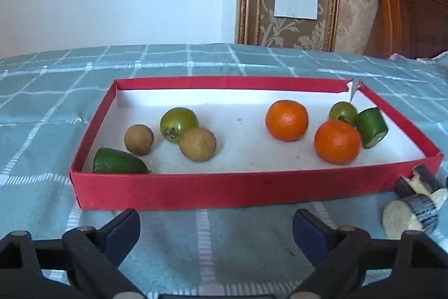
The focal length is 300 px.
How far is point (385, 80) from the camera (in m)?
0.518
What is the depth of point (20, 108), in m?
0.332
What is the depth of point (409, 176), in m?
0.215
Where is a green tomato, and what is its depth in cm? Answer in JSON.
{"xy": [177, 120], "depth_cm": 25.7}
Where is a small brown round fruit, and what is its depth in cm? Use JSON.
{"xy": [139, 136], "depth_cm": 24.8}
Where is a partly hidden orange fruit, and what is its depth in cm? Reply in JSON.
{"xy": [287, 118], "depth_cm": 27.7}
